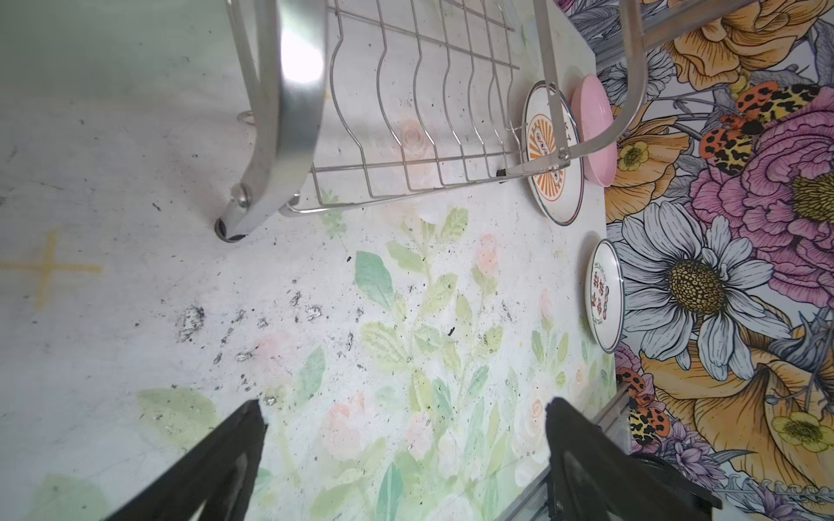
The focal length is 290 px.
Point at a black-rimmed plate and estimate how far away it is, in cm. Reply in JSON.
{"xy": [604, 295], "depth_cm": 59.1}
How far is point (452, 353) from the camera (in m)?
0.296
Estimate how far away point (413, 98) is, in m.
0.277
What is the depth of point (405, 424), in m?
0.253
